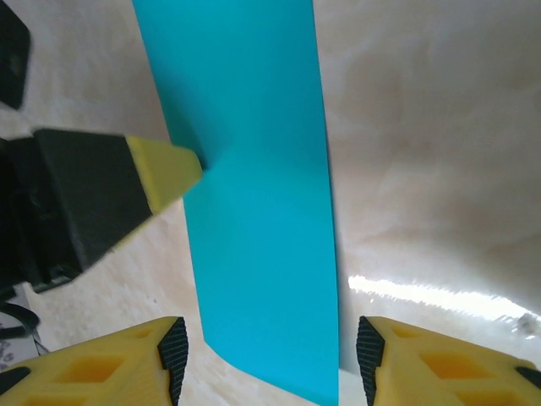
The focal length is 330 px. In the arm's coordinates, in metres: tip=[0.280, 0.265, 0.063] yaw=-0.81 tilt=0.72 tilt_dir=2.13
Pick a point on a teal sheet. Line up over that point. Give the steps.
Teal sheet: at (235, 67)
Going straight down, the gripper lands at: (359, 263)
Offset right in the picture ~ -0.063 m
Offset up in the picture ~ 0.076 m
Picture right, in the arm's axes = (cos(yaw), sin(yaw)) = (cos(-0.81), sin(-0.81)) = (0.689, -0.724)
Picture up, in the arm's axes = (-sin(yaw), cos(yaw)) = (0.724, 0.689)
Move = offset right * picture right + offset up * picture up = -0.063 * (0.689, -0.724) + 0.076 * (0.724, 0.689) = (0.012, 0.098) m
Target = tip + move = (0.280, 0.265) + (0.012, 0.098) = (0.292, 0.363) m
Distance to move = sqrt(0.012**2 + 0.098**2) = 0.099 m
Lined up before the move (within 0.02 m)? 0.099 >= 0.02, so no
